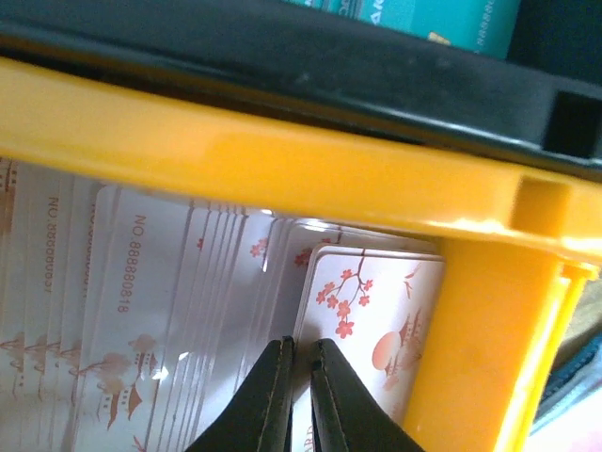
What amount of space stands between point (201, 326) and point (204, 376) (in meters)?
0.015

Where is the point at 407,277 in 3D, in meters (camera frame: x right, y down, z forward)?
(0.032, 0.014, 0.108)

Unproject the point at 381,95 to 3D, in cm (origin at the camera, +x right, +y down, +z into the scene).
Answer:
(0.9, -1.5, 4.0)

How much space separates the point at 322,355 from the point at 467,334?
0.047 m

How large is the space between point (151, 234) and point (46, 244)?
0.028 metres

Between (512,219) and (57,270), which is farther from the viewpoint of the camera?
(57,270)

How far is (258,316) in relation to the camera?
0.347 feet

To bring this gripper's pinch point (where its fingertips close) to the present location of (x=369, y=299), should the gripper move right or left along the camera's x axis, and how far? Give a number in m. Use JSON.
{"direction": "right", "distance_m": 0.019}

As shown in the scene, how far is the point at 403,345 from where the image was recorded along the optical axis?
11.3 cm

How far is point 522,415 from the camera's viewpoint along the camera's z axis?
0.097 metres

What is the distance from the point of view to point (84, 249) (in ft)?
0.320

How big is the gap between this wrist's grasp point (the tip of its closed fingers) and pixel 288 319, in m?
0.014

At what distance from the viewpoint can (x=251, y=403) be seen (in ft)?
0.205

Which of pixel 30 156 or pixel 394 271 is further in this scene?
pixel 394 271

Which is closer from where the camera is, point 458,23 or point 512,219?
point 512,219

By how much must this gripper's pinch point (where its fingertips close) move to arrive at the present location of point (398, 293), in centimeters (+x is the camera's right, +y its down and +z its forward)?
(2.8, -1.6, 1.2)

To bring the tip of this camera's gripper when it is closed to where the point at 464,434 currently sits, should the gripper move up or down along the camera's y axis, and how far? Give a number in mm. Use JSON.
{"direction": "down", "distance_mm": 23}

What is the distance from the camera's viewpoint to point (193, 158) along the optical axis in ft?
0.137

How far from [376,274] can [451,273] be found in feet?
0.084

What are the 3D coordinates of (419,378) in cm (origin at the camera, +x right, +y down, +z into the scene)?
(3.8, 4.7, 11.7)

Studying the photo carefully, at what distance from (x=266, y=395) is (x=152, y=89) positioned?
5.2cm

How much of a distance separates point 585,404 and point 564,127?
0.135 metres

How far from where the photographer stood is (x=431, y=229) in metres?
0.046

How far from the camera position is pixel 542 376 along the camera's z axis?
0.096 meters

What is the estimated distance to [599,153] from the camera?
0.143ft
